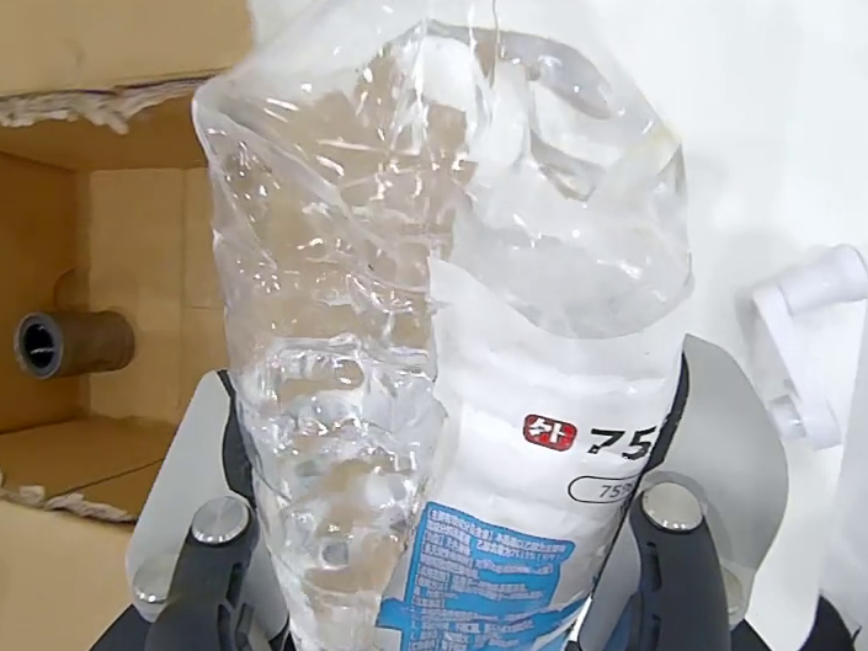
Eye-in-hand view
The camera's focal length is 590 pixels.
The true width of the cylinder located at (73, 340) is 0.049 metres.
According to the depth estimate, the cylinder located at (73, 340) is 0.433 metres from the camera.
